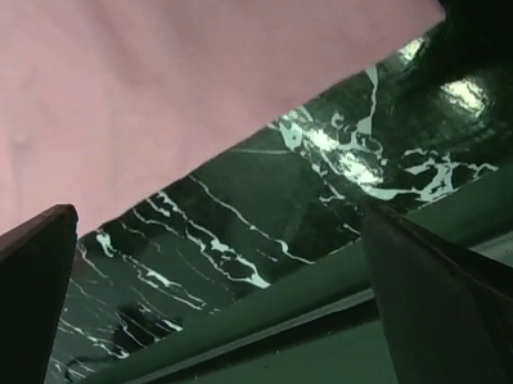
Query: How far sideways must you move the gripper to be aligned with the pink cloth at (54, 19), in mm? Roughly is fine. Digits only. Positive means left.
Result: 62
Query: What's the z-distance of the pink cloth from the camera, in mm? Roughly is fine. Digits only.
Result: 189
